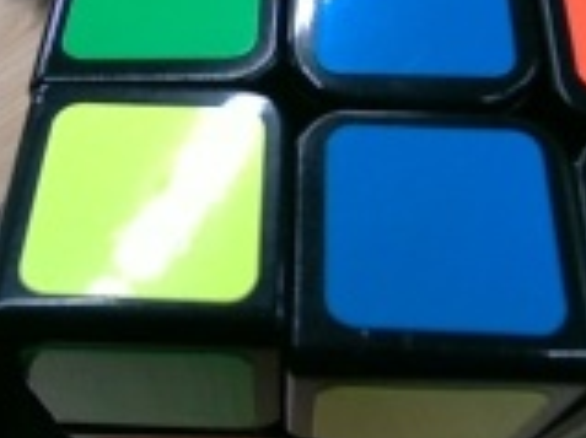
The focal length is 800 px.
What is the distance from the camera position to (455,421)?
0.072m

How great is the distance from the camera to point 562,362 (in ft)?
0.207

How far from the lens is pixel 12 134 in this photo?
25.7cm

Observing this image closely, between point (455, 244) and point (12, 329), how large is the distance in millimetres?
36

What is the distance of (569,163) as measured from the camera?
2.83 inches

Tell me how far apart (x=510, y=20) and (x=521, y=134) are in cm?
1.3

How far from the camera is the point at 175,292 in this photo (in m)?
0.064

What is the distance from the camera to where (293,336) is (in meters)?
0.064

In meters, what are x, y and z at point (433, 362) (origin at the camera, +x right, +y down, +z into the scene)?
(0.011, 0.011, 0.063)

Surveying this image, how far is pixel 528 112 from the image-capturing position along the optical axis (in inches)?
2.97

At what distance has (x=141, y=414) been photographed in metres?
0.076

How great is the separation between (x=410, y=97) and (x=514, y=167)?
0.44 inches

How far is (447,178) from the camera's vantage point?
2.72 inches

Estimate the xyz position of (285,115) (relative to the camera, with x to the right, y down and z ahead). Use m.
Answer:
(-0.001, -0.009, 0.073)

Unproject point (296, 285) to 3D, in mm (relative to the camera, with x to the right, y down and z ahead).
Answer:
(0, 5, 65)

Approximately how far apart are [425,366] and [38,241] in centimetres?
3.3
